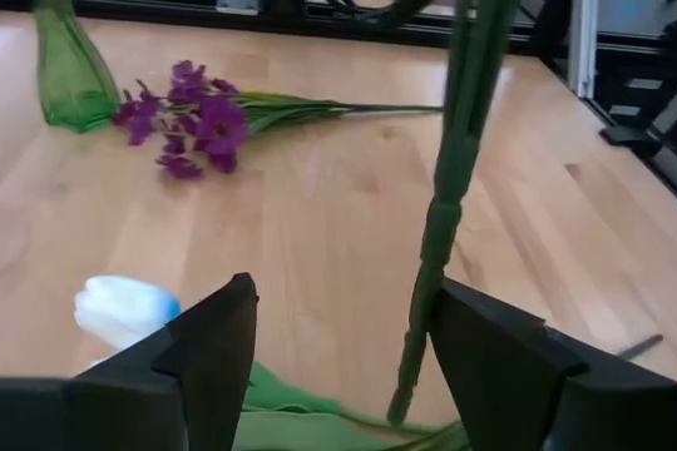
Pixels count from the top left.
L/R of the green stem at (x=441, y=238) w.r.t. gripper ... right
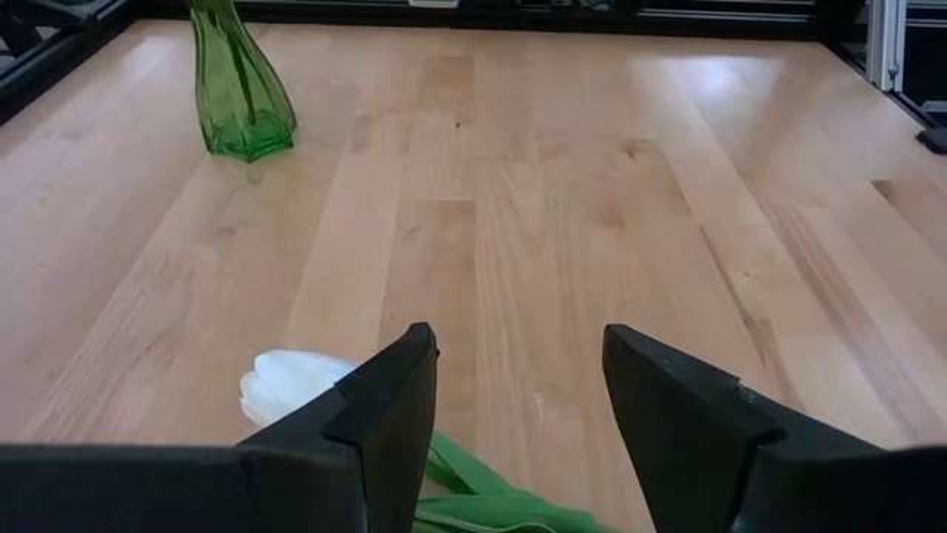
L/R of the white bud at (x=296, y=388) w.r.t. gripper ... left
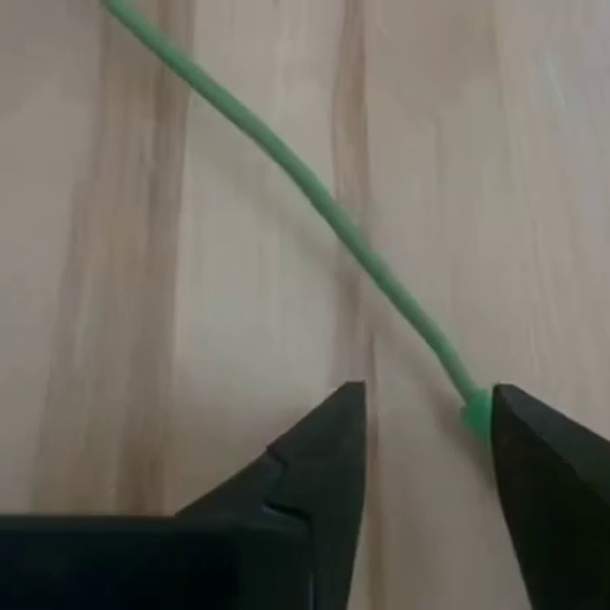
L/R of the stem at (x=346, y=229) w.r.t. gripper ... left
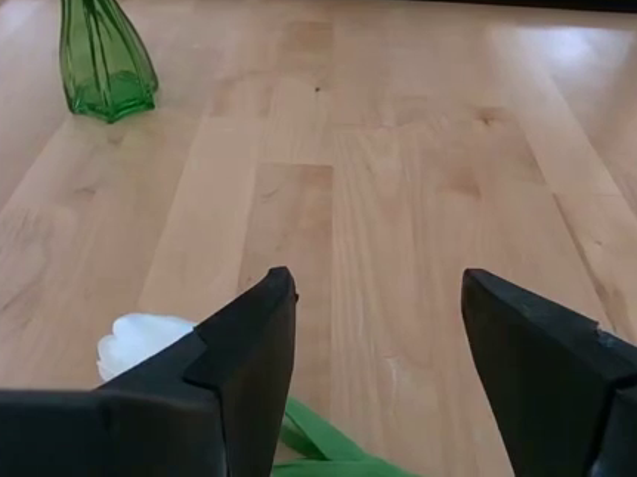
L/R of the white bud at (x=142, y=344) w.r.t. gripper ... left
